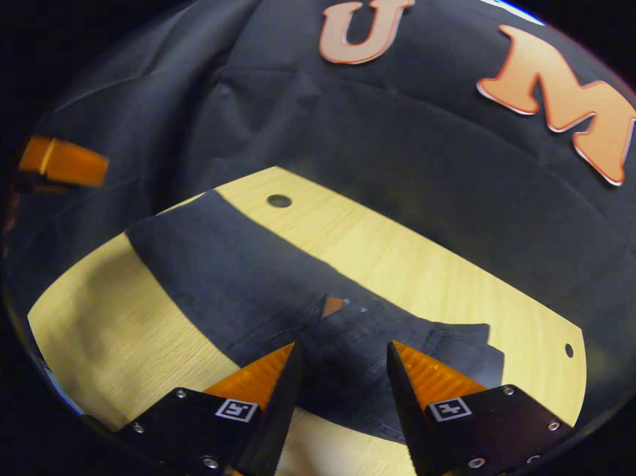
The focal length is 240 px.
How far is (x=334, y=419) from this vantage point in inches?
6.74

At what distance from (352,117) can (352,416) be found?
61.7 cm

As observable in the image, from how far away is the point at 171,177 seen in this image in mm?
712

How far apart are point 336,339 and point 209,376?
154 mm

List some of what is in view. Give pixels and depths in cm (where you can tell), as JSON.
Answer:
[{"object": "tabletop", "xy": [113, 345]}, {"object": "jeans", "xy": [252, 273], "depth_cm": 32.4}]

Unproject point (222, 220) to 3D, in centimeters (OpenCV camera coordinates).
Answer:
(-17.5, -3.6, 39.9)

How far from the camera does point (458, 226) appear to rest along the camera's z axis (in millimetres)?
471

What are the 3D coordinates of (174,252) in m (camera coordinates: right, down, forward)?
(-0.225, 0.023, 0.314)

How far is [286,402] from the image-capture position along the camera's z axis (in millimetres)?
85

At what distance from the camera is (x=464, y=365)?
7.76 inches

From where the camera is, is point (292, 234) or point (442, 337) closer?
point (442, 337)

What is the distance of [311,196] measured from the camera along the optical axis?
0.591 metres

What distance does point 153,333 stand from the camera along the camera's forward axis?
208 millimetres

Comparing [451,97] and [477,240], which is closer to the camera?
[451,97]

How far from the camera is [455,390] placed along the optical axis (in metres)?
0.064

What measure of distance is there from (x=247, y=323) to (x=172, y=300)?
4.35 inches

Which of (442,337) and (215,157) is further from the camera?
(215,157)

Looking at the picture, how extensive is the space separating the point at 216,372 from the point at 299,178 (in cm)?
59.8
